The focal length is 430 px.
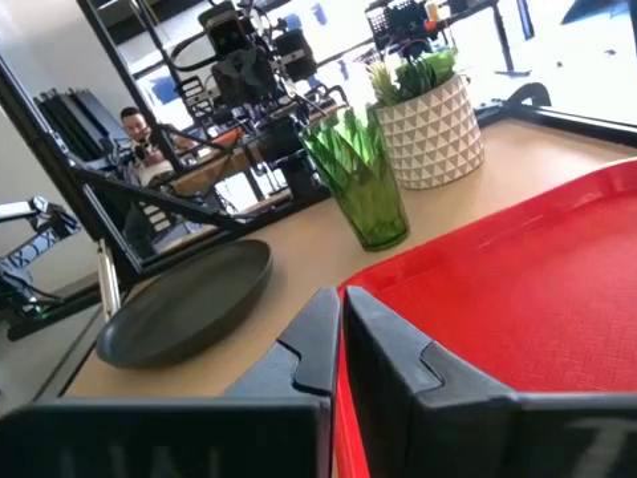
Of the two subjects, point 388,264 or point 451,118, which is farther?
point 451,118

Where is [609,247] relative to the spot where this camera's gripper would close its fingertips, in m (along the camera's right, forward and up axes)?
(0.223, 0.237, 0.012)

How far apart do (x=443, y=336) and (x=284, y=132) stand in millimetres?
438

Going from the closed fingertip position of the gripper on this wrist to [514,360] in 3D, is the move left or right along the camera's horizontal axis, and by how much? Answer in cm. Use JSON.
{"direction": "right", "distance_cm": 12.3}

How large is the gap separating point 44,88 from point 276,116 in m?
3.724

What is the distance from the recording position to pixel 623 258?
0.331 m

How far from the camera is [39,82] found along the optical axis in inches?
135.40

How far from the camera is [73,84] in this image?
347.8cm

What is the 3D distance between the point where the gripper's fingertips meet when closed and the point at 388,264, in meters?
0.322

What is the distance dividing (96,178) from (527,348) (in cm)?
69.8

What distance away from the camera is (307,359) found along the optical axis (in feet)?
0.225

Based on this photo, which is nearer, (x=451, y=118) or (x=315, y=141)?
(x=315, y=141)

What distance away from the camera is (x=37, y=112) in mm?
706

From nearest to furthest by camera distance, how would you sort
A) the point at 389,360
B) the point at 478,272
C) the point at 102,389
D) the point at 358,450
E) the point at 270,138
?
the point at 389,360, the point at 358,450, the point at 478,272, the point at 102,389, the point at 270,138

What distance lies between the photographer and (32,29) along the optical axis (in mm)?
3314

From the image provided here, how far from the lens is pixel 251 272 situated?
1.950ft

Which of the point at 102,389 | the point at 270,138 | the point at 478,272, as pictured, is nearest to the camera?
the point at 478,272

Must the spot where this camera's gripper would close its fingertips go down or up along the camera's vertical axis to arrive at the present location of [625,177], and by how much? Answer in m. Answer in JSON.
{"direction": "up", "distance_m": 0.075}

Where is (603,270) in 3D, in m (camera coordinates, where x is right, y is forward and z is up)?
(0.214, 0.330, -0.023)

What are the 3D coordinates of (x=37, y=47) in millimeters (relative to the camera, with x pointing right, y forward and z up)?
(-2246, 3359, 1534)

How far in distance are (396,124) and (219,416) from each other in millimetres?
596

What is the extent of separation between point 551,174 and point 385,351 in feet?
1.674

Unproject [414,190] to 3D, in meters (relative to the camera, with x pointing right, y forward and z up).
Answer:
(0.140, 0.639, 0.071)

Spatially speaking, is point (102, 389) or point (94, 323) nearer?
point (102, 389)

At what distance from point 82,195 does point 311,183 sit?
39.7cm

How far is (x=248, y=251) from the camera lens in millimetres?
630

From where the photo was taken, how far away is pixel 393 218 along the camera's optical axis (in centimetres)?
50.2
